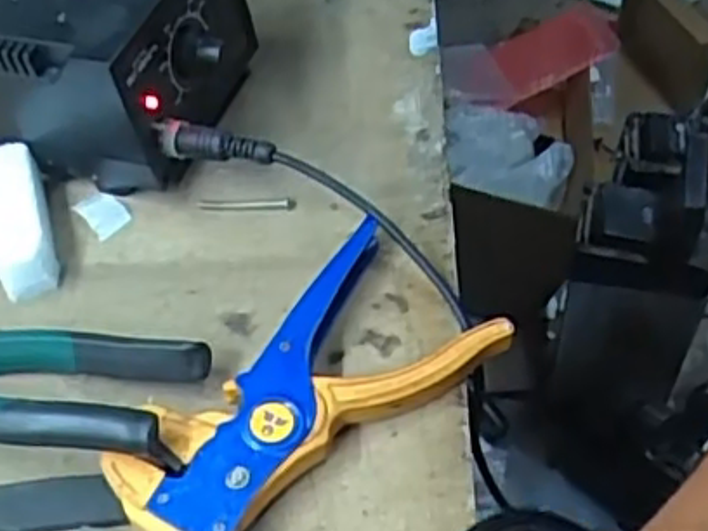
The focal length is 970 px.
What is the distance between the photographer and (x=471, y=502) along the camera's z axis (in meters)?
0.386

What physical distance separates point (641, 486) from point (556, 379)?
15.7cm

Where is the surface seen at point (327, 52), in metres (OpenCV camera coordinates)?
(-0.015, -0.120, 0.545)

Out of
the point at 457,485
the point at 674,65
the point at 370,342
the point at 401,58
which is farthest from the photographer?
the point at 674,65

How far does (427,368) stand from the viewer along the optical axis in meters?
0.404

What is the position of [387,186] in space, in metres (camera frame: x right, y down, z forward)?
(0.017, -0.040, 0.485)

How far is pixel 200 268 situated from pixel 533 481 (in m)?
0.778

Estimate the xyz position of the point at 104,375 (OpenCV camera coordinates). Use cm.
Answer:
(-10.9, 4.8, 42.6)

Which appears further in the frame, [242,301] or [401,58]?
[401,58]

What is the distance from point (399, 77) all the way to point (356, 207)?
113 mm

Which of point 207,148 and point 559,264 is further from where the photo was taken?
point 559,264

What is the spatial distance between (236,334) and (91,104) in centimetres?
12.5

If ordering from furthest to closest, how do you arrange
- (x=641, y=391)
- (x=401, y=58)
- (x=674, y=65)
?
(x=674, y=65) → (x=641, y=391) → (x=401, y=58)

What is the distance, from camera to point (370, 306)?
17.37 inches

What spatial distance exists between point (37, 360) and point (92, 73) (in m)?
0.128

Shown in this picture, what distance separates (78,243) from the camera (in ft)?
1.560

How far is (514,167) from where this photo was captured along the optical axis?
1.235m

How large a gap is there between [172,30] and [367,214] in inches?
5.11

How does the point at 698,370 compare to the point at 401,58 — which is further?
the point at 698,370

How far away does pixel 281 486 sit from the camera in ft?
1.249

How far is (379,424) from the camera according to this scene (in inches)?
15.94

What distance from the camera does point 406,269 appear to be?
0.451 meters

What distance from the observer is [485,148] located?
1238 millimetres
